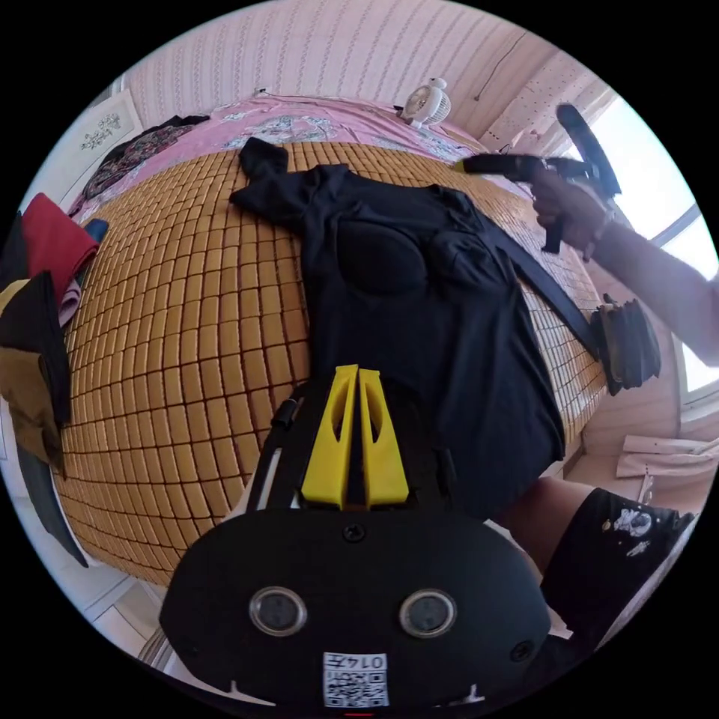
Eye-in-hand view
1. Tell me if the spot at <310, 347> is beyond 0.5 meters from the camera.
no
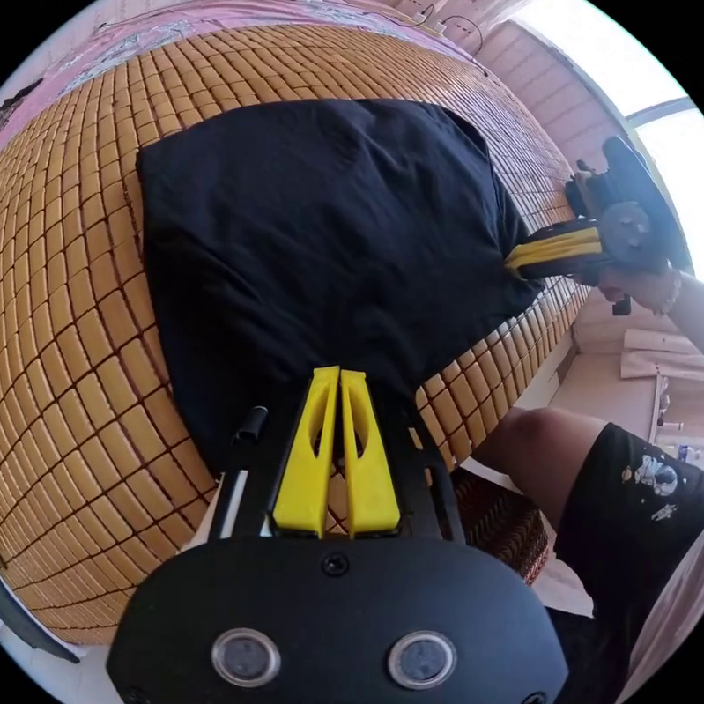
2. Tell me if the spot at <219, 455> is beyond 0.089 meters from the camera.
yes
